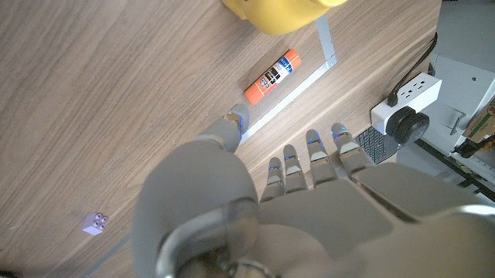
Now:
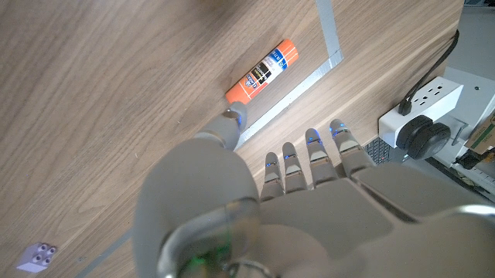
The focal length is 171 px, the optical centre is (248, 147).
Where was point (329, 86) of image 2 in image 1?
[327, 84]
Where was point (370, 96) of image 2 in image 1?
[362, 91]
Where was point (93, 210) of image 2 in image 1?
[137, 186]
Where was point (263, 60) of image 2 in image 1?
[273, 66]
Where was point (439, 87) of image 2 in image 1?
[422, 82]
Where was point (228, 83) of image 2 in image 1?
[246, 83]
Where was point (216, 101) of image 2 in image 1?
[236, 98]
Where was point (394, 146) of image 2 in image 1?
[384, 133]
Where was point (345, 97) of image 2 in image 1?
[340, 92]
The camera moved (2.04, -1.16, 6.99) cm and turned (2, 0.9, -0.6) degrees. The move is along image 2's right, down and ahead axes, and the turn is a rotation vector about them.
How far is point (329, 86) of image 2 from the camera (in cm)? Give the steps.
Same point in image 1: (327, 84)
Lens distortion: small, but non-square pixels can throw off triangulation
Depth by eye ≈ 29.4 cm
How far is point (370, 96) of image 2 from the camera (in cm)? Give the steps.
Same point in image 1: (362, 91)
Lens distortion: small
With the camera's turn undone = (362, 91) rotated by (-2, -0.9, 0.6) degrees = (358, 99)
Disparity in x = 358 − 370 = -12 px
Pixels from centre = 358 − 248 = 110 px
Depth = (focal length × move right − pixels from centre × move ahead) / disparity = (171 × 2.04 − 110 × 6.99) / (-12) = (348.84 − 768.9) / (-12) = -420.06 / (-12) = 35.0 cm
